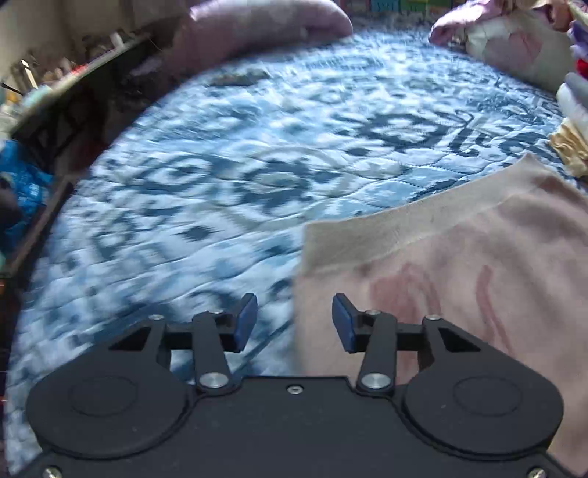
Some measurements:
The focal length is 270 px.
Prompt: What's the camera-distance offset of the purple pillow at (257, 29) beyond the surface at (142, 206)? A rough figure will do.
Response: The distance from the camera to the purple pillow at (257, 29) exceeds that to the surface at (142, 206) by 0.41 meters.

Prompt: Please report how much more distance separates the camera from the surface at (476, 105) than from the surface at (400, 273). A rough figure will do.
Response: From the viewpoint, the surface at (476, 105) is farther than the surface at (400, 273) by approximately 0.21 meters.

Prompt: Range to the blue-and-white quilt at (220, 176)? A rough figure will do.
Response: The range from the camera to the blue-and-white quilt at (220, 176) is 0.34 meters.

Prompt: Am I right that the pale pink garment at (459, 276) is closer to the camera than the surface at (368, 157), or not?
Response: Yes.

Prompt: How far does the camera sit from the surface at (315, 157)? A rough figure will do.
Response: The distance from the camera to the surface at (315, 157) is 0.34 meters.

Prompt: I'd like the distance from the camera to the surface at (410, 225). A rough figure will do.
Response: From where the picture was taken, the surface at (410, 225) is about 0.24 meters away.

Prompt: what depth is the surface at (450, 46) at
A rough figure will do.
Response: From where the picture was taken, the surface at (450, 46) is about 0.75 meters away.

